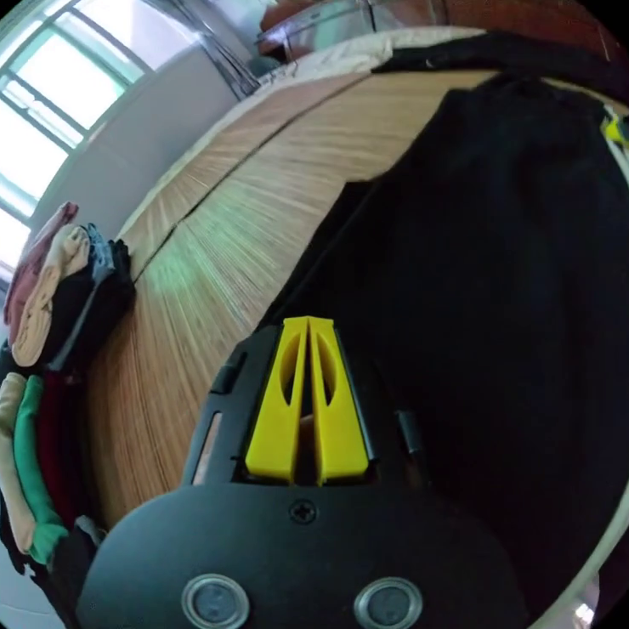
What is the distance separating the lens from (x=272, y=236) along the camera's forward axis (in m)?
0.315

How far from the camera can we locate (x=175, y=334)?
1.081 ft

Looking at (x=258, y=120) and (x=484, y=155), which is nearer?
(x=484, y=155)

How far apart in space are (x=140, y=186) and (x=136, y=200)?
0.126m

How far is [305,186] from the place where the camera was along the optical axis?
1.104 feet

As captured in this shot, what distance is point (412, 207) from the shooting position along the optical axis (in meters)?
0.199

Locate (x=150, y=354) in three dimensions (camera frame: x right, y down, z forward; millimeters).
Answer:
(-280, 64, 346)

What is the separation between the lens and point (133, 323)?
0.436m

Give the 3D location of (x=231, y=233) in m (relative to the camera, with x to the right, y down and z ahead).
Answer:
(-0.137, -0.137, 0.374)

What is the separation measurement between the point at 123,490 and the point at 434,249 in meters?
0.537

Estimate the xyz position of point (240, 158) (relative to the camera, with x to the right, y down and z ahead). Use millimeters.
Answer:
(-190, -416, 544)

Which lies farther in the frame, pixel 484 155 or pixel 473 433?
pixel 484 155

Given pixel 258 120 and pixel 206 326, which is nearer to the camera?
pixel 206 326

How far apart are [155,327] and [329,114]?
1.935ft

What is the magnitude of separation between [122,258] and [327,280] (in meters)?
0.725

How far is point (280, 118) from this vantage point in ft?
1.930

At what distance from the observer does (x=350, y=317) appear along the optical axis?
0.624ft

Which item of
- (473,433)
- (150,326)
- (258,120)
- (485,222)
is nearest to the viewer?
(473,433)

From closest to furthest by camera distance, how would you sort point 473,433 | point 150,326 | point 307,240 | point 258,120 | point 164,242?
point 473,433, point 307,240, point 150,326, point 164,242, point 258,120

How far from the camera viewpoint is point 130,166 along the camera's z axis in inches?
56.59

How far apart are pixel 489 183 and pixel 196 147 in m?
1.442

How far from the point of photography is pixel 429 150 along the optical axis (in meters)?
0.220

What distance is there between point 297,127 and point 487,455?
26.73 inches
